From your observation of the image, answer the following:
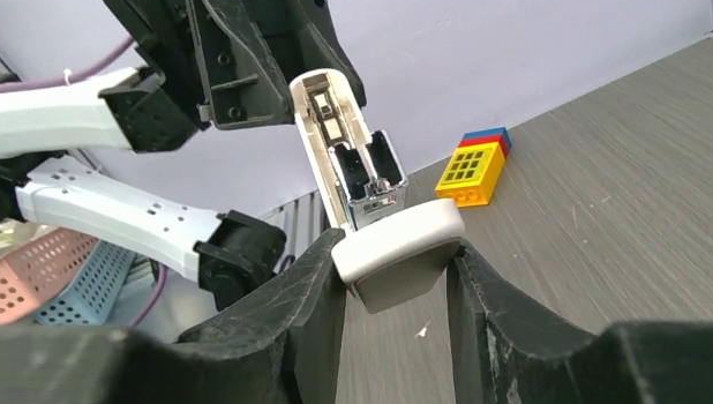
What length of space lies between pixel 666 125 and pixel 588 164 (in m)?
0.106

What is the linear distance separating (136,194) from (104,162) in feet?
1.110

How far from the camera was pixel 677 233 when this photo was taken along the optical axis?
1.438 ft

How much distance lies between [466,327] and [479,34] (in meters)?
0.725

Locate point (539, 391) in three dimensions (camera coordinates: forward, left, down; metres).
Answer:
(0.049, -0.019, 0.019)

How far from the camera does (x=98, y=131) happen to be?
444mm

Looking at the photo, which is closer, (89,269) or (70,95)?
(70,95)

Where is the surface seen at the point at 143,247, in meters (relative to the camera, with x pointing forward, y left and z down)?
(0.534, 0.215, 0.046)

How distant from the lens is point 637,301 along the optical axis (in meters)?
0.405

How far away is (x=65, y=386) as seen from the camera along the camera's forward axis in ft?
0.114

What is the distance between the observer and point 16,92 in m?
0.480

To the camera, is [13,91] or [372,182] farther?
[13,91]

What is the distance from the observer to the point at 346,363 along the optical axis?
51.8 centimetres

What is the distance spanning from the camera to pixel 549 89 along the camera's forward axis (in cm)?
79.9

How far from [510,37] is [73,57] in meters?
0.639

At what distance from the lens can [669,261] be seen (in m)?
0.420

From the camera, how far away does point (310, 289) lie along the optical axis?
10.1cm

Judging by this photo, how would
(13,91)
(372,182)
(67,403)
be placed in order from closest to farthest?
(67,403) < (372,182) < (13,91)

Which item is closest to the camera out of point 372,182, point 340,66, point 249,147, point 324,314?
point 324,314

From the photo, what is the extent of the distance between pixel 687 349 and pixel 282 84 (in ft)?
0.735

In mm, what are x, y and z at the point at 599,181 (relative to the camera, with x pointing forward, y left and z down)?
(546, -279, -23)

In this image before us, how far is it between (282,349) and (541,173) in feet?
1.948

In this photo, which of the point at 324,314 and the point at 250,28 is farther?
the point at 250,28
